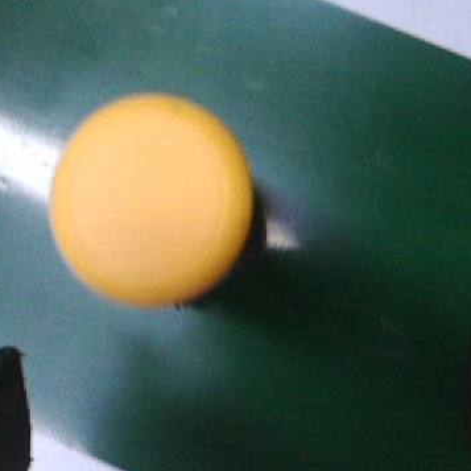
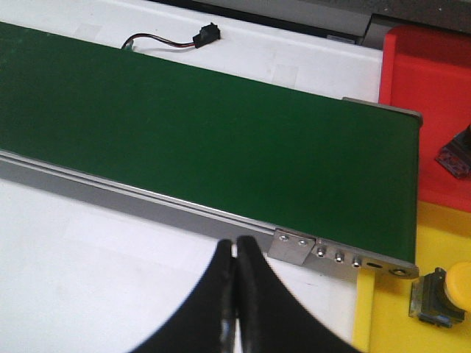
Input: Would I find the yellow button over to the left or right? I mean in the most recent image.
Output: right
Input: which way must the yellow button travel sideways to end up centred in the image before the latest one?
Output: right
